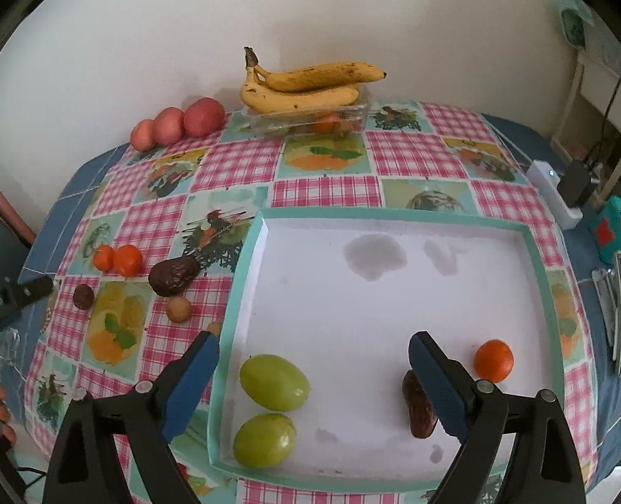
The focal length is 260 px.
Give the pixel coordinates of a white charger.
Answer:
[553, 193]

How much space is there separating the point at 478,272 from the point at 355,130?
262 mm

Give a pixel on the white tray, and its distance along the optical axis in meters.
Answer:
[397, 217], 0.230 meters

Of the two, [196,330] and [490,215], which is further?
[490,215]

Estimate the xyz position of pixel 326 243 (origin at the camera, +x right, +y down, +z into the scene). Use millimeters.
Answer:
(15, -8, 245)

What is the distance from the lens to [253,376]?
15.6cm

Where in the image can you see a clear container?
(314, 121)

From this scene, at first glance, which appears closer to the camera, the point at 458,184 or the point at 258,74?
the point at 458,184

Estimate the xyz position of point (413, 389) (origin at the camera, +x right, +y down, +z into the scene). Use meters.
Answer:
(0.071, 0.093, 0.145)

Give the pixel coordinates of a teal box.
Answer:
(615,233)

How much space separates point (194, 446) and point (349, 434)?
0.132 meters

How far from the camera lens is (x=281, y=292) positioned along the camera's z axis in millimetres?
222

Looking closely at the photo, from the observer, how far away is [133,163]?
0.406 m

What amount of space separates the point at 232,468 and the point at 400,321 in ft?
0.601

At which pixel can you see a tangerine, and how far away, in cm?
(493,361), 14.0 cm

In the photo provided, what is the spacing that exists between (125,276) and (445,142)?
0.480 metres

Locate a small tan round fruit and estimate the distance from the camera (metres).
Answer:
(178, 310), 0.204 metres

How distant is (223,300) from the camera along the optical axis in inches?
8.94

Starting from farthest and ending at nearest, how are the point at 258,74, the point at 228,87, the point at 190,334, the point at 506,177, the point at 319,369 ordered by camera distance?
the point at 228,87, the point at 258,74, the point at 506,177, the point at 190,334, the point at 319,369

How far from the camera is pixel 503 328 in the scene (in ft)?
0.574

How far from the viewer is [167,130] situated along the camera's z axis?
1.265ft

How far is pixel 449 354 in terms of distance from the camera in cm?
17.4

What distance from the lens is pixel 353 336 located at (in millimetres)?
194
